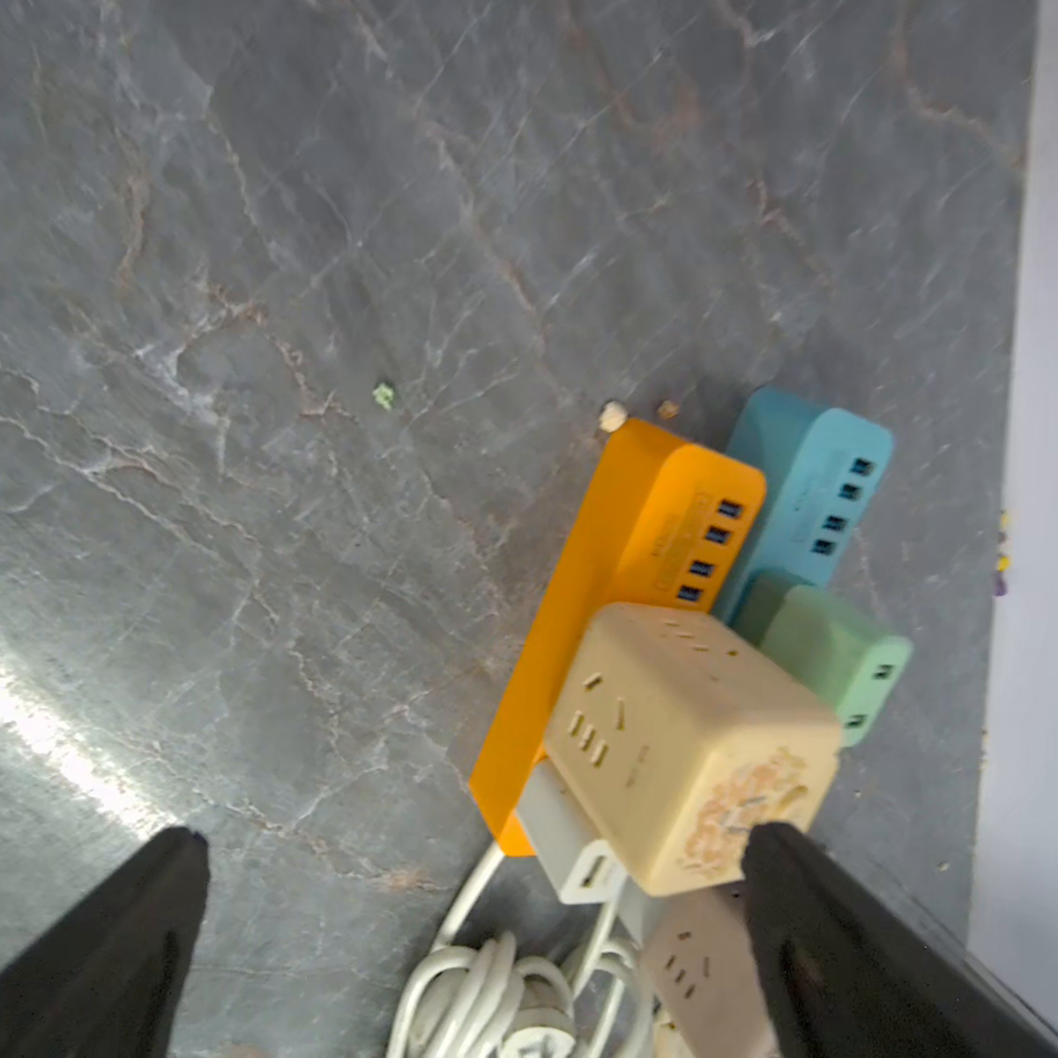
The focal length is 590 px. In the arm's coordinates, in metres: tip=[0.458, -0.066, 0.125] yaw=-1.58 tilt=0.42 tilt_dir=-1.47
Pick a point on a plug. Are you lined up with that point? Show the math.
Plug: pixel (689, 740)
Where the gripper would land: (319, 552)
Gap right in the image ≈ 0.072 m
Gap up in the image ≈ -0.023 m
Image right, in the arm's axes = (cos(yaw), sin(yaw)) = (cos(-1.58), sin(-1.58)) = (-0.009, -1.000)
Image up, in the arm's axes = (-sin(yaw), cos(yaw)) = (1.000, -0.009)
Move = gap right · image right + gap up · image up = 0.072 · (-0.009, -1.000) + (-0.023) · (1.000, -0.009) = (-0.024, -0.072) m
New position = tip + move = (0.458, -0.066) + (-0.024, -0.072) = (0.434, -0.138) m
Distance to move = √((-0.024)² + (-0.072)²) = 0.076 m
Lined up (within 0.02 m)? 0.076 ≥ 0.02, so no
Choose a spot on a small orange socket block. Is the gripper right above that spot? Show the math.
Small orange socket block: pixel (671, 501)
Where the gripper would land: (319, 552)
Gap right in the image ≈ 0.108 m
Gap up in the image ≈ 0.011 m
Image right, in the arm's axes = (cos(yaw), sin(yaw)) = (cos(-1.58), sin(-1.58)) = (-0.009, -1.000)
Image up, in the arm's axes = (-sin(yaw), cos(yaw)) = (1.000, -0.009)
Move = gap right · image right + gap up · image up = 0.108 · (-0.009, -1.000) + 0.011 · (1.000, -0.009) = (0.010, -0.108) m
New position = tip + move = (0.458, -0.066) + (0.010, -0.108) = (0.468, -0.174) m
Distance to move = √(0.010² + (-0.108)²) = 0.108 m
Lined up (within 0.02 m)? 0.108 ≥ 0.02, so no
